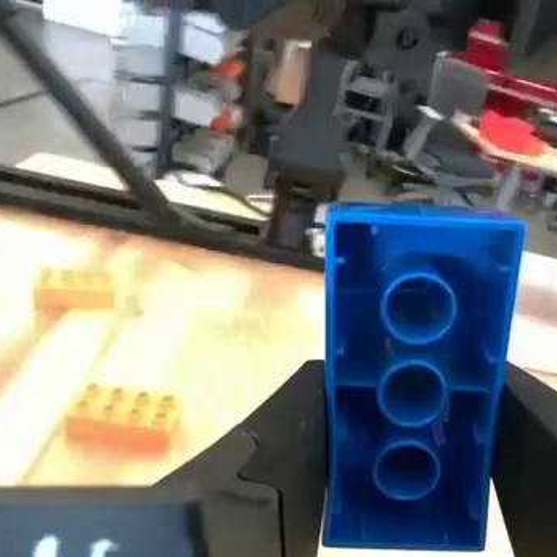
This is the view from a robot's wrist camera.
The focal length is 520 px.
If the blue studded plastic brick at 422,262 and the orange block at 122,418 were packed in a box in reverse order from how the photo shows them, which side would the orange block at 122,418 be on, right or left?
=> Right.
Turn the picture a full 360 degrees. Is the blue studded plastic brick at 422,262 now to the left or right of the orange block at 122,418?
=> Right.
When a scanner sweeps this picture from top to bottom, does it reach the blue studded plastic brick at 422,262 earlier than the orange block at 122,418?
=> Yes.
